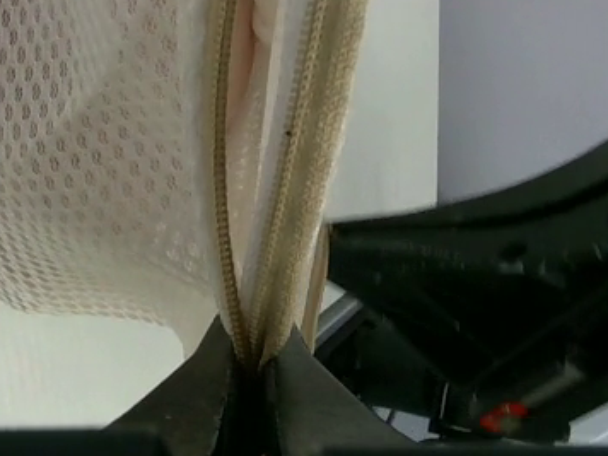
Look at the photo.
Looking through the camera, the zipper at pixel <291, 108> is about 9.8 cm away.
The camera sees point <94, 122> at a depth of 16.5 cm.
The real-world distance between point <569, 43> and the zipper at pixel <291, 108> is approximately 64.5 cm.
